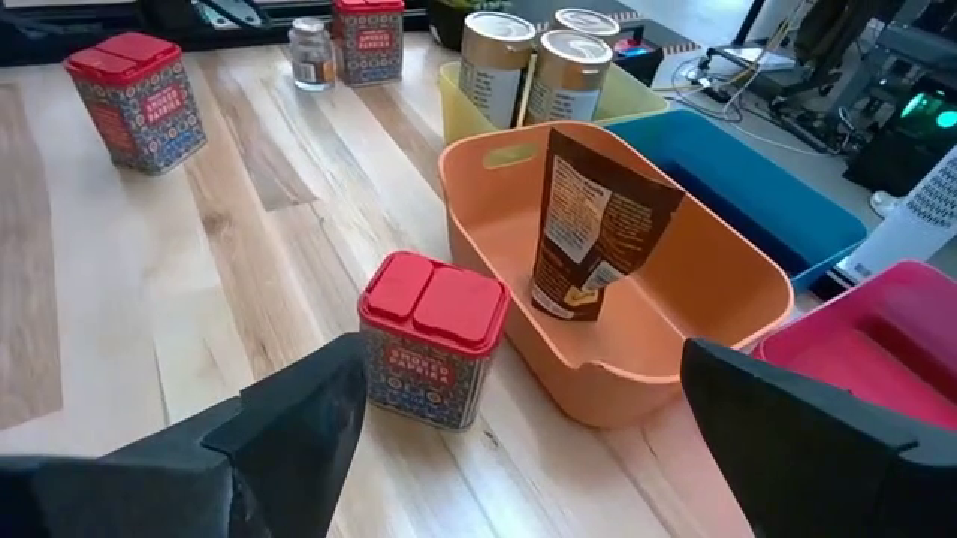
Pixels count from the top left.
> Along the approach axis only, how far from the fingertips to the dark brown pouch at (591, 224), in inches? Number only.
6.8
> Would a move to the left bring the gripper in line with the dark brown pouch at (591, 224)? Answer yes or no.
No.
